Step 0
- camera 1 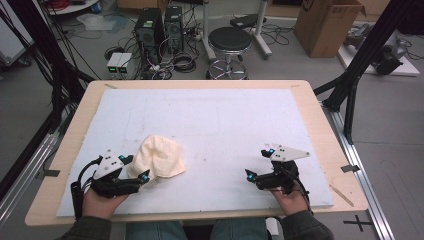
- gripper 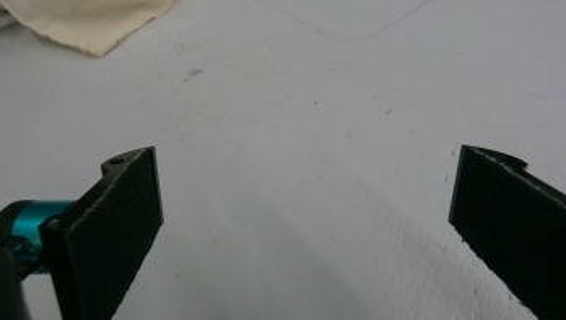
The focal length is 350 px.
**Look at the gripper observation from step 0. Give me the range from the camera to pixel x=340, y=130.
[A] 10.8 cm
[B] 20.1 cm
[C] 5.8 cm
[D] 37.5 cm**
[B] 20.1 cm

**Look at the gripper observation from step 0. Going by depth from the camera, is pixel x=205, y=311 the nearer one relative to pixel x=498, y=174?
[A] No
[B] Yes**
[A] No

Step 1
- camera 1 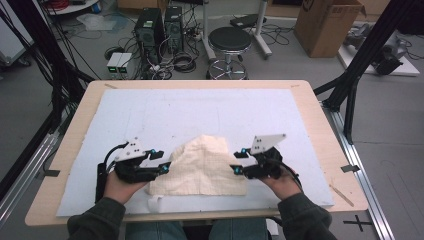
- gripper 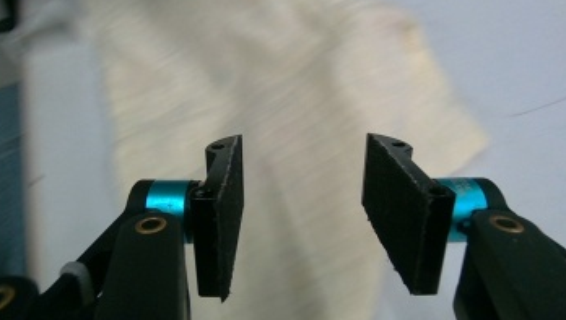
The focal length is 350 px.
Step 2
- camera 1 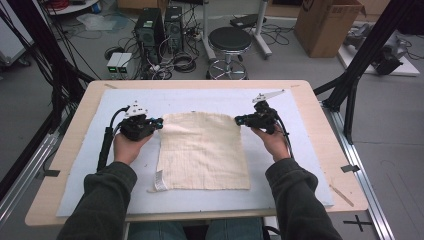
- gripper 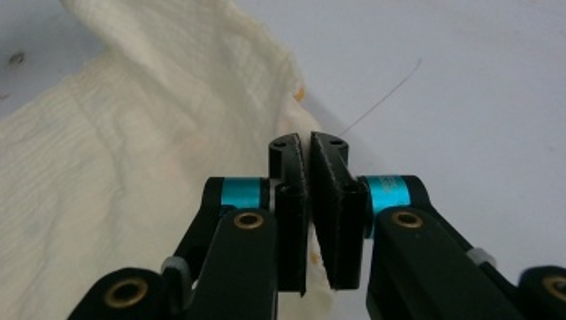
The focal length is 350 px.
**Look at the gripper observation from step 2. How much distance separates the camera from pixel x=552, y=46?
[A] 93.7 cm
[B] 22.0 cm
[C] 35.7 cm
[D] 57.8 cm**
[B] 22.0 cm

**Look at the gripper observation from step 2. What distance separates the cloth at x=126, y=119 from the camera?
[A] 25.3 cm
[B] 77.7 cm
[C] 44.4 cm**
[A] 25.3 cm

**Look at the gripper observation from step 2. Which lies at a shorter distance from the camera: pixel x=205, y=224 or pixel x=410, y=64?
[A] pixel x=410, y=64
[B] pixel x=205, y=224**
[B] pixel x=205, y=224

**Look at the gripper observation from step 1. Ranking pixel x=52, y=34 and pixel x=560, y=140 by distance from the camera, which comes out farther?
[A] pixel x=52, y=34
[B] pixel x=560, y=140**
[A] pixel x=52, y=34

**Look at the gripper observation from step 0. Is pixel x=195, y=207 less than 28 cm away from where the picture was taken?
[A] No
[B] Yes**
[B] Yes

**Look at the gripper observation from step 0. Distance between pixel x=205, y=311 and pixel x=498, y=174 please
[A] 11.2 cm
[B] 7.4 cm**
[A] 11.2 cm

